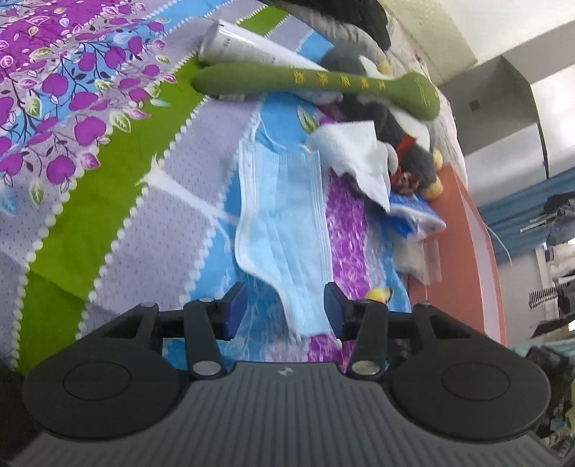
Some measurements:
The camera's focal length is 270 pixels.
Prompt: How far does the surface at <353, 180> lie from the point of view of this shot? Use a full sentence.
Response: The photo places the surface at <353, 180> at a depth of 14.7 inches.

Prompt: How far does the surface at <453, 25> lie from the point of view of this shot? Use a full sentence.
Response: The photo places the surface at <453, 25> at a depth of 48.1 inches.

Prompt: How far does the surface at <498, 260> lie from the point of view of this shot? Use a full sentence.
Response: The photo places the surface at <498, 260> at a depth of 73.9 inches.

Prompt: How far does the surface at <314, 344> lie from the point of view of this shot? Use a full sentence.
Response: The photo places the surface at <314, 344> at a depth of 9.1 inches.

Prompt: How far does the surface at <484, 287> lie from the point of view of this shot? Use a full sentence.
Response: The photo places the surface at <484, 287> at a depth of 20.7 inches.

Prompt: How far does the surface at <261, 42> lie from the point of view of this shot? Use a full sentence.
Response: The photo places the surface at <261, 42> at a depth of 10.7 inches.

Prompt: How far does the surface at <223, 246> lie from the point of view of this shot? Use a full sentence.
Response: The surface at <223, 246> is at a depth of 8.0 inches.

